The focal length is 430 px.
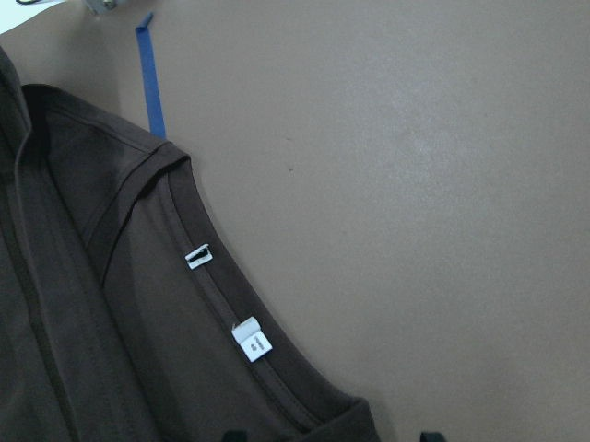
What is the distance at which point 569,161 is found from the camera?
21.8cm

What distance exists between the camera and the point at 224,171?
255mm

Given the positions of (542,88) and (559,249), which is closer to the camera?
(559,249)

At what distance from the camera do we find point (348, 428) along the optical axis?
18.4 centimetres

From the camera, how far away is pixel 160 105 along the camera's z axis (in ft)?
0.937

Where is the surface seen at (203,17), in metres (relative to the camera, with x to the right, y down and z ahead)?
(-0.068, -0.148, 0.312)

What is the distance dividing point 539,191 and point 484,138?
4.0cm

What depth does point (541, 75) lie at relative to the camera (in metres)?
0.241

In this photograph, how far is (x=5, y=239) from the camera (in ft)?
0.869

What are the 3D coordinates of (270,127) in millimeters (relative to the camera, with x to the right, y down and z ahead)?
(-16, -57, 262)

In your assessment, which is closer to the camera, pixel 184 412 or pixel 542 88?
pixel 184 412

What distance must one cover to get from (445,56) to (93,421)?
27.8 centimetres

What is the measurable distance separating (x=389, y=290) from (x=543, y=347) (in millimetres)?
70

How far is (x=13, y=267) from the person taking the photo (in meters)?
0.256

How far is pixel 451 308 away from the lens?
20.1 centimetres

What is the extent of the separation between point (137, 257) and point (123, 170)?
61mm

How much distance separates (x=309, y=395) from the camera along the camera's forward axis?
196 millimetres

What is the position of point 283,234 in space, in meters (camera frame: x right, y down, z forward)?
(-0.007, 0.008, 0.232)

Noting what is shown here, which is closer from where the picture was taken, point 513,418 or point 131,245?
point 513,418

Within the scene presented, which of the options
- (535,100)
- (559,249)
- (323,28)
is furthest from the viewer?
(323,28)

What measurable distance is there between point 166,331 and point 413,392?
125mm

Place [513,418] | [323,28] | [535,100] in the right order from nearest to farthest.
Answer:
[513,418] < [535,100] < [323,28]

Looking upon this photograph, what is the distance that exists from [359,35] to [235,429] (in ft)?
0.793
